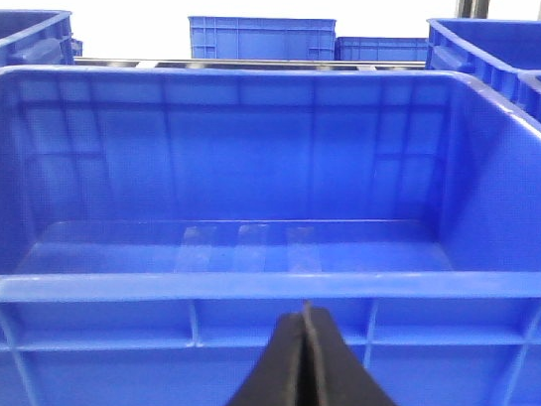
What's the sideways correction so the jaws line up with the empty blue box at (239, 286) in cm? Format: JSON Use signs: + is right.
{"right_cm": -2.2}
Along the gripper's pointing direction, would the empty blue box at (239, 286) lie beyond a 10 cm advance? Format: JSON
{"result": false}
